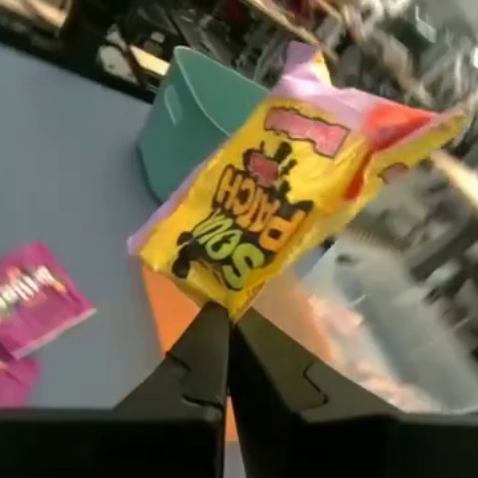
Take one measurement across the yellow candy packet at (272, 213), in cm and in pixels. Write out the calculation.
Actual span ~ 6.8 cm
Edge pixels: (199, 302), (371, 95)
Apparent span = sqrt((371 - 199)**2 + (302 - 95)**2) = 269 px
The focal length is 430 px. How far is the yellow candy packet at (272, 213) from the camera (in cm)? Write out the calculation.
Distance = focal length * actual span / apparent span = 430 * 6.8 / 269 = 10.9 cm
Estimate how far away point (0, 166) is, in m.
0.37
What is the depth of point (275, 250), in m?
0.10
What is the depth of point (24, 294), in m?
0.29
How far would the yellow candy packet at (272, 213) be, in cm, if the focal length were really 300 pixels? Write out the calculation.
Distance = focal length * actual span / apparent span = 300 * 6.8 / 269 = 7.6 cm
